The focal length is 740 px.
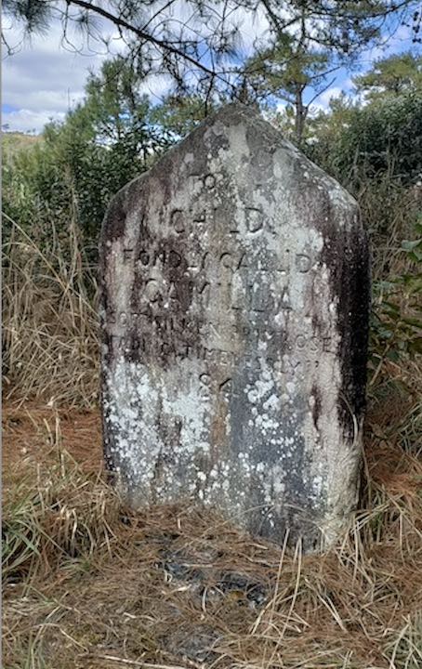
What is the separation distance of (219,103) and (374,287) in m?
2.22

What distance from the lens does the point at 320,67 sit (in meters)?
5.75

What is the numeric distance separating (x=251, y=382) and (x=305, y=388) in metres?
0.17

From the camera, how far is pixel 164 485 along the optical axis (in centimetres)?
242

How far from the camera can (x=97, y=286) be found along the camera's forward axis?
369 cm

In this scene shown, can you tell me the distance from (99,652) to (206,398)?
0.83 meters

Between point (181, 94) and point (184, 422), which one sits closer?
point (184, 422)

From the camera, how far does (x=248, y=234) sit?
2182 mm

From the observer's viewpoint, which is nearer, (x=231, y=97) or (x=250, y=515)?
(x=250, y=515)

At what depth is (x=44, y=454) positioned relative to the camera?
2701 millimetres

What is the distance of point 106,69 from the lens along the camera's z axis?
15.3 ft

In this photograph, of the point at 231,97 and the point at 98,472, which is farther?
the point at 231,97

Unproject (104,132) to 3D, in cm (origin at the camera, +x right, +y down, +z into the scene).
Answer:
(-70, -132, 483)

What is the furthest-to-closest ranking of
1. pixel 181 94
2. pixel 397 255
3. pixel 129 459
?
pixel 181 94
pixel 397 255
pixel 129 459

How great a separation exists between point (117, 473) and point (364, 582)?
895 mm

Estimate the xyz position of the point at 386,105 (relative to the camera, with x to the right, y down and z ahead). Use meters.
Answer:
(1.62, -2.12, 6.84)

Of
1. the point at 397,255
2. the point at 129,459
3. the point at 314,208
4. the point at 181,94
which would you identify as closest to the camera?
the point at 314,208

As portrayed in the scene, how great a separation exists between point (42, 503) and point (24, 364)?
1450mm

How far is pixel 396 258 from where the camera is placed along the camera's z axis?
3.99 metres

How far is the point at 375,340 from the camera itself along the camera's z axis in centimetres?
260

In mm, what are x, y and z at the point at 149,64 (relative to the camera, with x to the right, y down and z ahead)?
(-383, -1674, 4574)

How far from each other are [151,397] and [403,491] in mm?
844

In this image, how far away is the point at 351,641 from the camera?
1.76 m
